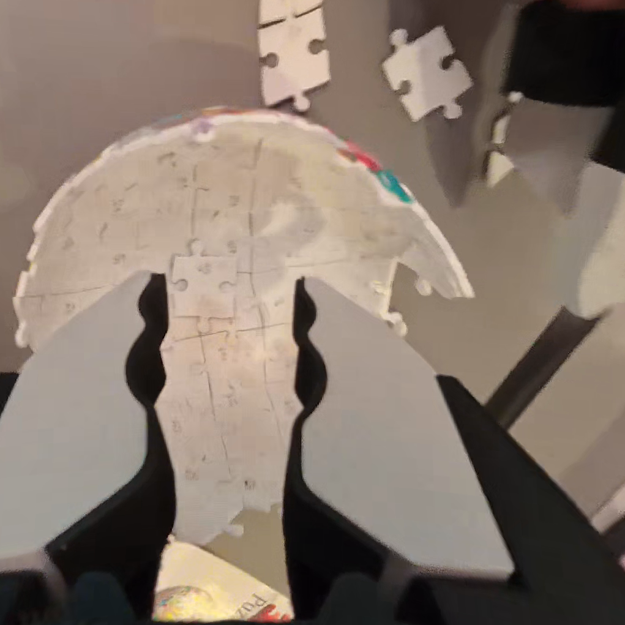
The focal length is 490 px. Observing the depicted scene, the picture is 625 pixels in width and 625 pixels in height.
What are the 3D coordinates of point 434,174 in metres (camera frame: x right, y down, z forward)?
(0.050, -0.060, 0.230)

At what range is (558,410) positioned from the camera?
0.950ft

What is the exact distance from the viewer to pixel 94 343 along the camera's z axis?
9.2 cm

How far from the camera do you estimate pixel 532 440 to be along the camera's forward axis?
292 mm

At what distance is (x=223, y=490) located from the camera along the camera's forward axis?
173 mm

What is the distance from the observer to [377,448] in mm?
80

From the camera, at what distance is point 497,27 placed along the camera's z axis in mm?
218

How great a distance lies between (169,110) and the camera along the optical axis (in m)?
0.19

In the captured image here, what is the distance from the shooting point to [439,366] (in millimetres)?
262

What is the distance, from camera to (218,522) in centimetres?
16.5

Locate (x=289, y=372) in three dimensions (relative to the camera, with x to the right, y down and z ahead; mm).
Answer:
(-12, 25, 200)
